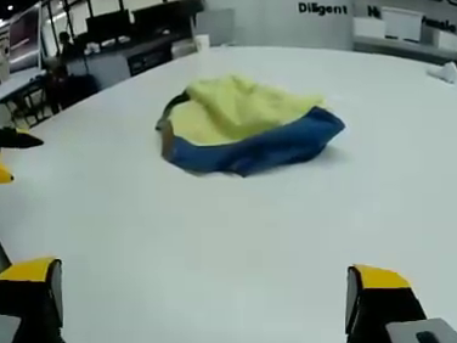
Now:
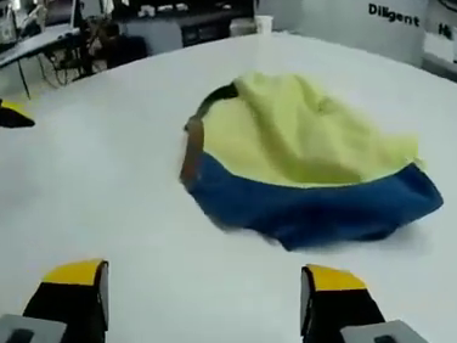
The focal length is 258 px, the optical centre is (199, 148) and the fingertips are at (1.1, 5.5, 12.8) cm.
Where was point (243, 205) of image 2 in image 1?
[207, 159]
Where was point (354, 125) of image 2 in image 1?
[272, 95]
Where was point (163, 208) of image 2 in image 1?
[151, 177]
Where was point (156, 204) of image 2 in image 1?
[148, 174]
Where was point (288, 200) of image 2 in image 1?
[236, 146]
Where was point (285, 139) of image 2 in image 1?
[227, 116]
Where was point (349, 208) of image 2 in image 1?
[275, 140]
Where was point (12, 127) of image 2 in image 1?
[26, 147]
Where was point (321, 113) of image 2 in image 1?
[250, 94]
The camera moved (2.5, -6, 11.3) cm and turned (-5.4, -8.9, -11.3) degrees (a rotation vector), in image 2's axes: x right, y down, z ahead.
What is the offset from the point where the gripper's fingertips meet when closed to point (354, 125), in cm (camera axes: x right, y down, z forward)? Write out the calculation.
Same point in image 1: (272, 95)
Lens distortion: noticeable, but triangulation still works here
Corrected for the turn = (272, 95) rotated by (5.4, 8.9, 11.3) degrees = (332, 86)
Parallax in y = 86 − 125 = -39 px
Pixels from centre = 86 − 148 = -62 px
Depth = (focal length × move down − pixels from centre × move ahead) ÷ parallax = (258 × (-6) − (-62) × 11.3) ÷ (-39) = (-1548 − (-700.6)) ÷ (-39) = -847.4 ÷ (-39) = 21.7 cm
Right of the camera ≈ 15.0 cm
Down from the camera ≈ -2.2 cm
From the fingertips = (right, down, depth) − fingertips = (15.0, -2.2, 21.7) − (1.1, 5.5, 12.8) = (13.9, -7.7, 8.9) cm
If I closed now, would that point be between the fingertips? no
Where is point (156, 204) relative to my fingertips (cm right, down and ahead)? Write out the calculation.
Same point in image 1: (148, 174)
Lens distortion: small
Corrected for the turn = (148, 174) rotated by (5.4, 8.9, 11.3) degrees = (187, 143)
Parallax in y = 143 − 204 = -61 px
Pixels from centre = 143 − 148 = -5 px
Depth = (focal length × move down − pixels from centre × move ahead) ÷ parallax = (258 × (-6) − (-5) × 11.3) ÷ (-61) = (-1548 − (-56.5)) ÷ (-61) = -1491.5 ÷ (-61) = 24.5 cm
Right of the camera ≈ -4.2 cm
Down from the camera ≈ 5.5 cm
From the fingertips = (right, down, depth) − fingertips = (-4.2, 5.5, 24.5) − (1.1, 5.5, 12.8) = (-5.3, 0.0, 11.7) cm
If I closed now, would that point be between the fingertips? no
